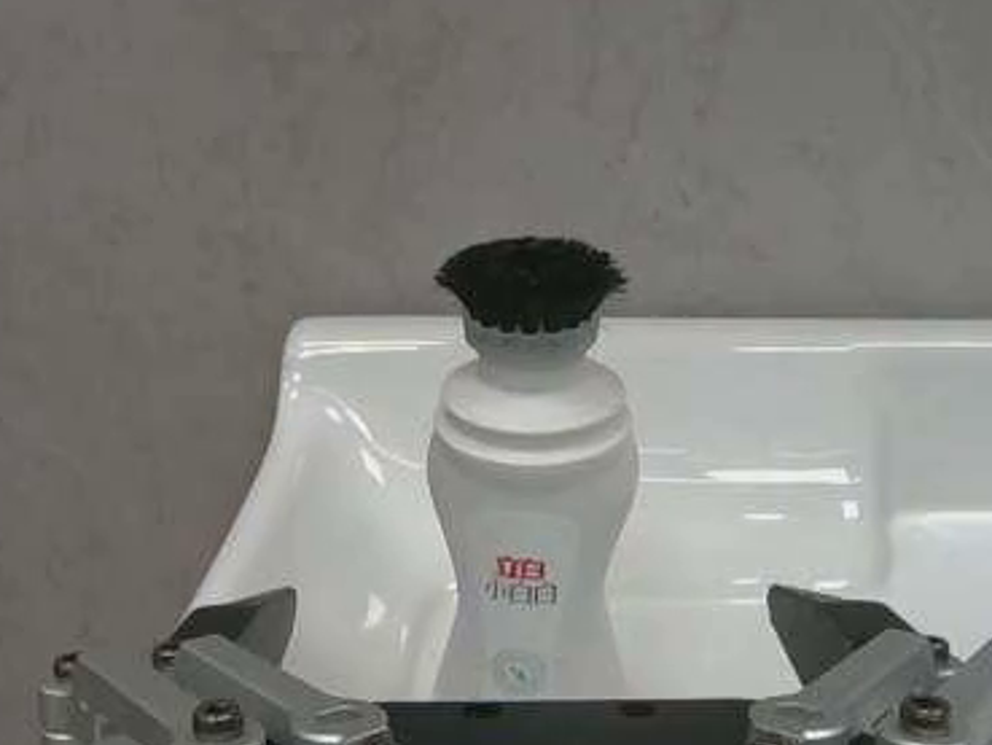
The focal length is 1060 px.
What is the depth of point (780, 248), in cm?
39.3
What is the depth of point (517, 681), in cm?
21.7
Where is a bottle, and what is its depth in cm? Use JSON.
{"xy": [533, 453], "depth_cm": 19.7}
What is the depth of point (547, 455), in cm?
19.7
